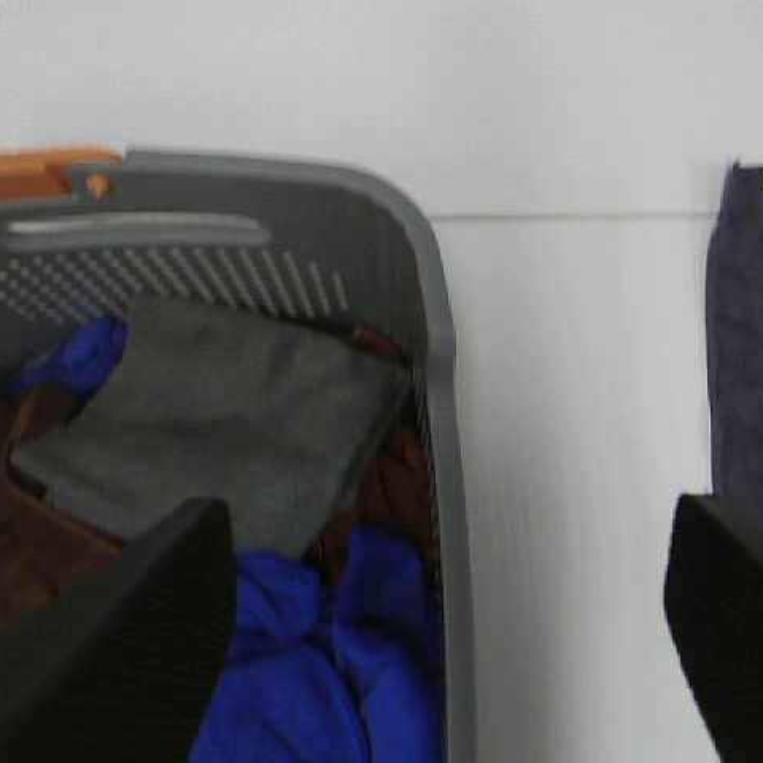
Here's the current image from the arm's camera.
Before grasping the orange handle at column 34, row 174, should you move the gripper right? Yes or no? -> No
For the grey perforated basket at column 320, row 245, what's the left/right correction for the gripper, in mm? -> Left 55 millimeters
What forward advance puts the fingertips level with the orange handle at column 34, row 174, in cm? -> Approx. 21.2 centimeters
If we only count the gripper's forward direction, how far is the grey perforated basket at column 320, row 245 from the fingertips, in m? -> Approx. 0.249 meters
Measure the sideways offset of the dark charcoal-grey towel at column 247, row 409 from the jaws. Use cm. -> Left 10.2 centimeters
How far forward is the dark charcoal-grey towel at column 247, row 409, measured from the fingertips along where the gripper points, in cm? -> Approx. 27.1 centimeters
